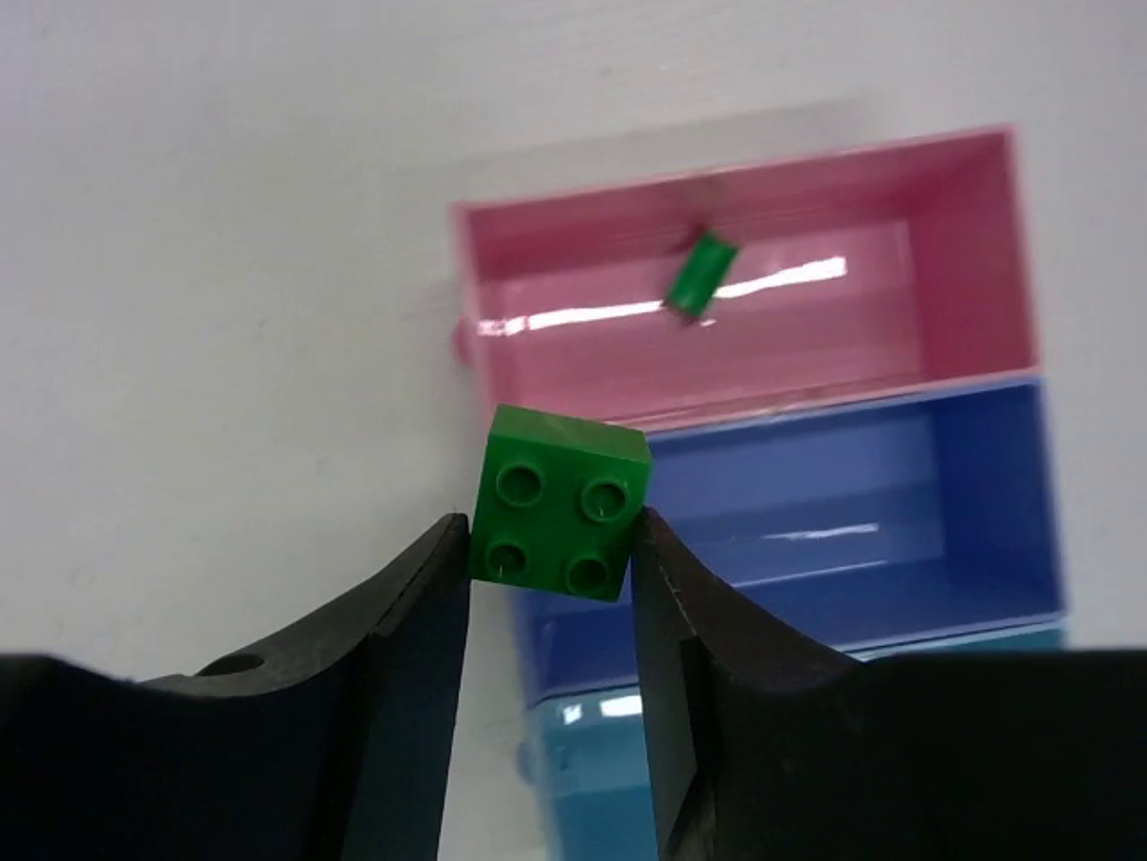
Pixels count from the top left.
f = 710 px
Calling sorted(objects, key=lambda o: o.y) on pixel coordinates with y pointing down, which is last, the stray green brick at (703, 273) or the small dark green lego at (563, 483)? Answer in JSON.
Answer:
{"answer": "the small dark green lego"}
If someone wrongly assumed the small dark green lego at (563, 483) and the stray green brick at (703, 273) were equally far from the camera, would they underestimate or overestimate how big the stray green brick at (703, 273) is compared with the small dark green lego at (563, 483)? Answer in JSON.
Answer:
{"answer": "underestimate"}
